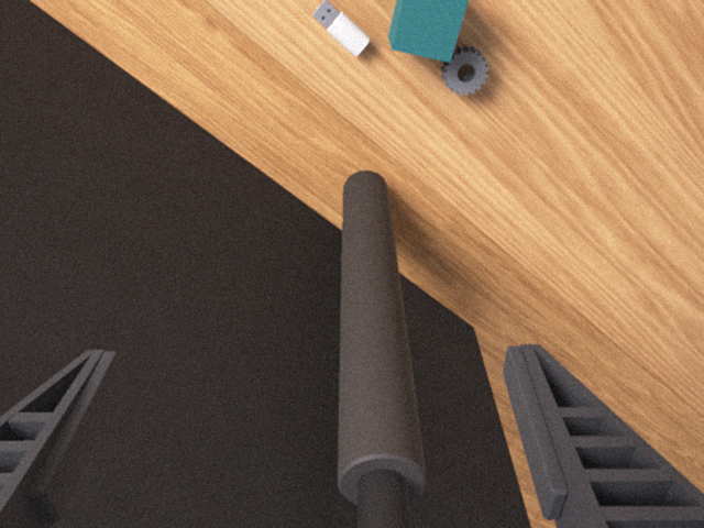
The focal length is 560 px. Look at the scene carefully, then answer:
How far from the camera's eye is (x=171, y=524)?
19.31 inches

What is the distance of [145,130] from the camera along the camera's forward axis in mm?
892

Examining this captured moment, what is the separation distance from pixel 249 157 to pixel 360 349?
545 millimetres

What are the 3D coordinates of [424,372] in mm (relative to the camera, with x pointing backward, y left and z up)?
(-993, -128, -193)

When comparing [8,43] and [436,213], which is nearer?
[8,43]

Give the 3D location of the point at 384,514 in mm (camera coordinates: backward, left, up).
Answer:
(-505, -29, -226)

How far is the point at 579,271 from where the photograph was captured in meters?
0.44

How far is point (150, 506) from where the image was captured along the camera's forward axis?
1.601ft

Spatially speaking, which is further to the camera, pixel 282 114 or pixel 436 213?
pixel 436 213

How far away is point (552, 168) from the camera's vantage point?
0.39 m

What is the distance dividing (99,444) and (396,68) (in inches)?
15.92

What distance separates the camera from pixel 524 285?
1.24 meters

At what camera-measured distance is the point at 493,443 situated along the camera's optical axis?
99.4 centimetres

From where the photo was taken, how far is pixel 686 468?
1.60 metres

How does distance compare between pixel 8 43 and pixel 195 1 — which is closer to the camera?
pixel 8 43

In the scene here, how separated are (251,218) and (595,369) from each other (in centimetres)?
95.4

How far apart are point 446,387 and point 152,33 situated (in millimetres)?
800

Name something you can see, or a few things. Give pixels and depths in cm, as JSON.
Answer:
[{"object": "cube", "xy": [427, 28], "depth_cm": 30.7}, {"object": "plug", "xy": [341, 28], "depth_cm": 33.1}, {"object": "gear", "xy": [469, 79], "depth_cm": 34.7}]
